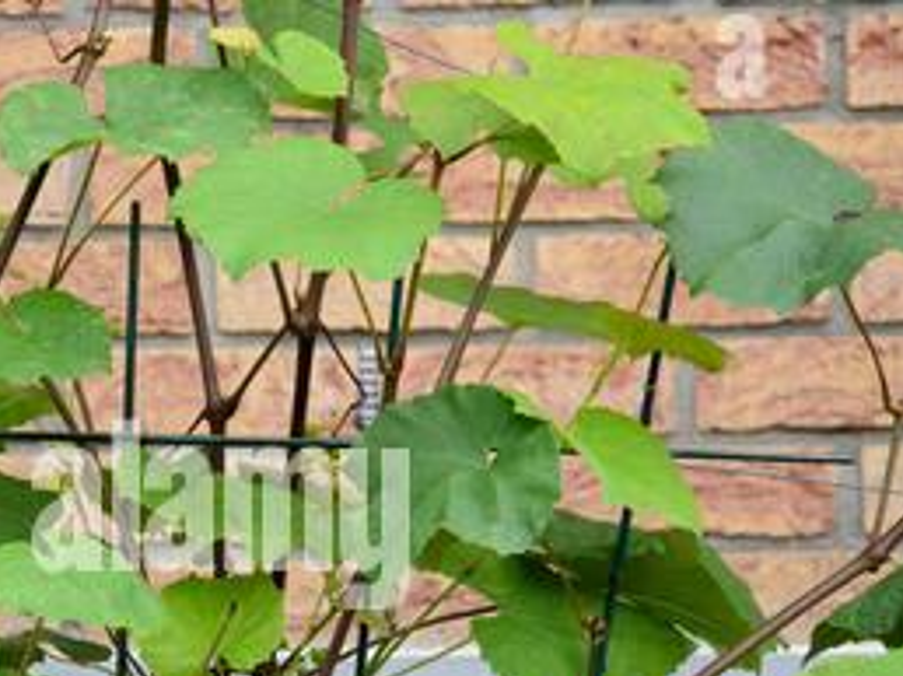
Give me a length estimate for the young green leaf at <582, 320>. Answer: Probably 0.17 m.
